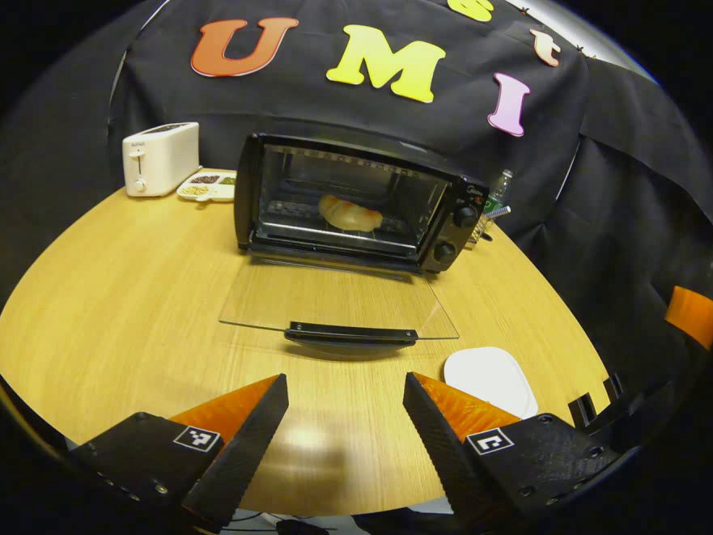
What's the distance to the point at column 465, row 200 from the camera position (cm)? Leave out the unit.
31.3
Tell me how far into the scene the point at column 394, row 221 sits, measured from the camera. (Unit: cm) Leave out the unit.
41.6
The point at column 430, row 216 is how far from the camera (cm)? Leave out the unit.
34.5
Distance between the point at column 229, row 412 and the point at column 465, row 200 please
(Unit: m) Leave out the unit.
0.351
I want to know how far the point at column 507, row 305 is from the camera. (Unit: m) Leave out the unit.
0.395
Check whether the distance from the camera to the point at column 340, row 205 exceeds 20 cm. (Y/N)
Y
